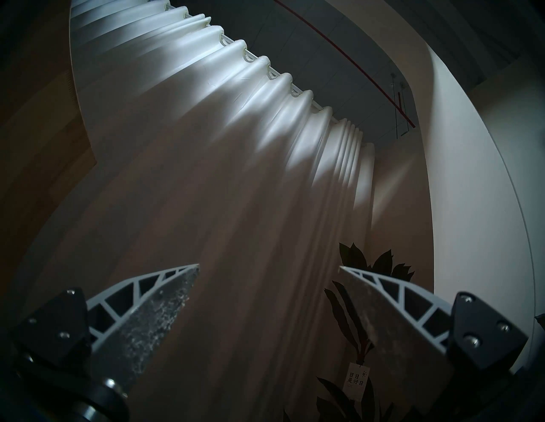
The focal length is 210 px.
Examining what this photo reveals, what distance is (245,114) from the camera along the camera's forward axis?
1.283m

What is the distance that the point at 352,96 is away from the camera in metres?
3.409

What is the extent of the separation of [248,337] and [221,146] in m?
0.934

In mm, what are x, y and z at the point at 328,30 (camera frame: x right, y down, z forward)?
(969, -2921, 2951)

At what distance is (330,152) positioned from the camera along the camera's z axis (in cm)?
154.6

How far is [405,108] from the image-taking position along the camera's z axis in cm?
323.6

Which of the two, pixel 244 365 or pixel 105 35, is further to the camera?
pixel 105 35

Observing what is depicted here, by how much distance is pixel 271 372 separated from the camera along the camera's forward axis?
29.97 inches

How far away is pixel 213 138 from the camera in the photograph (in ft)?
3.696

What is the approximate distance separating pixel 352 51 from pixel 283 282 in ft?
12.522

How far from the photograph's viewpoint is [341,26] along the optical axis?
2.843 metres

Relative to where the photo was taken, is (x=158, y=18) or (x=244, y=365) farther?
(x=158, y=18)

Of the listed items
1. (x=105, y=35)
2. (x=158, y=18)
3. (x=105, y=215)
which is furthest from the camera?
(x=158, y=18)

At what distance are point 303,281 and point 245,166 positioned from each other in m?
0.675

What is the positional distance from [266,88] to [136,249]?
4.562ft

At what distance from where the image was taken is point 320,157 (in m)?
1.503

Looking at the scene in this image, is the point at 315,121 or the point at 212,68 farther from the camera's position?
the point at 315,121

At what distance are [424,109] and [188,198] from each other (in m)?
1.083

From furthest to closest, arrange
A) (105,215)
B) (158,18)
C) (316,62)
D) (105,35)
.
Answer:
(316,62) → (158,18) → (105,35) → (105,215)

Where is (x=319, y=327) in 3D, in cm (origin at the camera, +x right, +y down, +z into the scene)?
(24.4, 57.7, 96.4)

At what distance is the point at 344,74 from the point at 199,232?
12.158 ft

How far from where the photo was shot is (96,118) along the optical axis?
0.815 meters

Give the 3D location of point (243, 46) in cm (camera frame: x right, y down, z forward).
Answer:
(-21.0, -130.7, 151.5)
